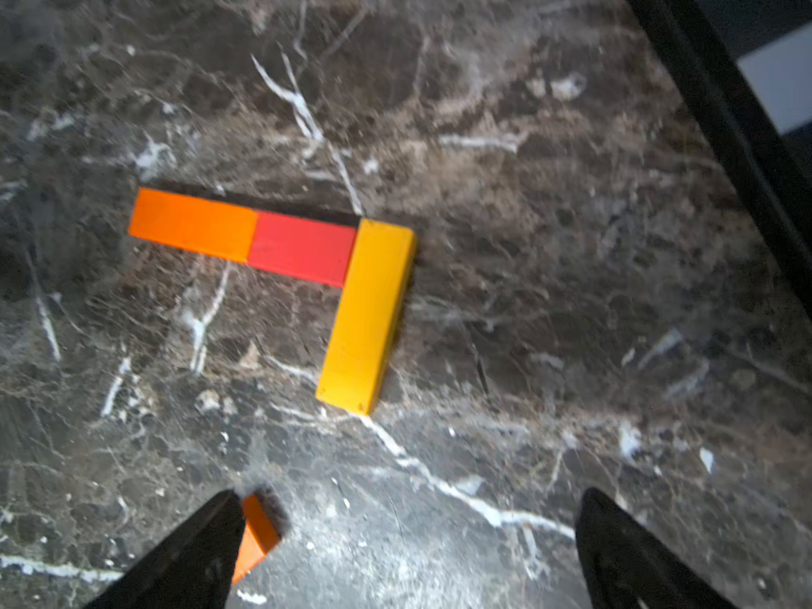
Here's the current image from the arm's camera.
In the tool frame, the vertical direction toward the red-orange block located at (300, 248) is up.
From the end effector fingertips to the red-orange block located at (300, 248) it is 13.6 cm.
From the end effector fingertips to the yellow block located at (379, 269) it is 10.8 cm.
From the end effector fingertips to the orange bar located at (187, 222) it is 19.7 cm.
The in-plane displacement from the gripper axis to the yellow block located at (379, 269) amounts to 1.4 cm to the left and 2.5 cm up.
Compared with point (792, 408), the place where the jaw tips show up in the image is lower.
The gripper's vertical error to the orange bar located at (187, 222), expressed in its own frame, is 3.9 cm up.
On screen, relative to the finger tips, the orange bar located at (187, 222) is higher.
